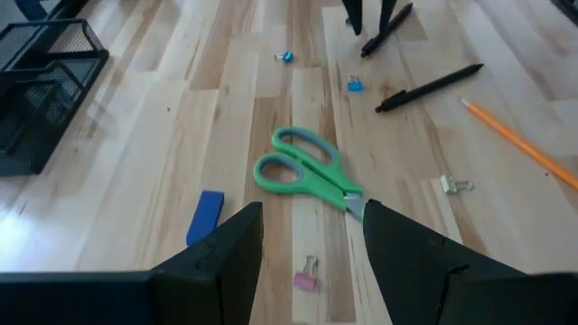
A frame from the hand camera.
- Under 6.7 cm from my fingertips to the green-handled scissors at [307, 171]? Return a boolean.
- False
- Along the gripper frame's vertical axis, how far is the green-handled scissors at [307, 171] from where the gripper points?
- 4.0 cm down
